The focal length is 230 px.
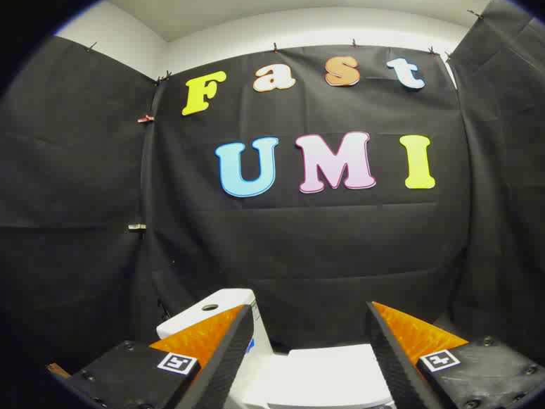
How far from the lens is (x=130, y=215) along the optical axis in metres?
1.177

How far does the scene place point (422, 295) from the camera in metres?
0.832

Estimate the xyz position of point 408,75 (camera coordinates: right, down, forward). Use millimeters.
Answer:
(766, -916, 996)

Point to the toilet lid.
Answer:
(332, 378)

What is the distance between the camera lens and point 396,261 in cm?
87.6

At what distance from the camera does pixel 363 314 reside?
89.3 centimetres

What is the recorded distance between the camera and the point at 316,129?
1.083 m

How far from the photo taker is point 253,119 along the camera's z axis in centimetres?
120.1

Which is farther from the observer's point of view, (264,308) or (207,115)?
(207,115)

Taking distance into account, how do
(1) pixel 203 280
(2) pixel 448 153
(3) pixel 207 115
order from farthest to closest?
(3) pixel 207 115 → (1) pixel 203 280 → (2) pixel 448 153

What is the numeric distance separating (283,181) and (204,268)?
0.638 meters

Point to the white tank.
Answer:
[205,315]

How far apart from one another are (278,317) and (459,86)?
1.757 metres

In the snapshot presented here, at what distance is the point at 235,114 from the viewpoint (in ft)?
4.094

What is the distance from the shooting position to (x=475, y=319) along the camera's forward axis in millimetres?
621

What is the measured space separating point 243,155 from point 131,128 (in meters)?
0.927

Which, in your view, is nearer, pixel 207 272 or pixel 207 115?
pixel 207 272

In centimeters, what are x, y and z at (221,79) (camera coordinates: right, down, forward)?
(-39.2, -99.4, 136.3)

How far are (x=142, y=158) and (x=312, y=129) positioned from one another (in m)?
1.106
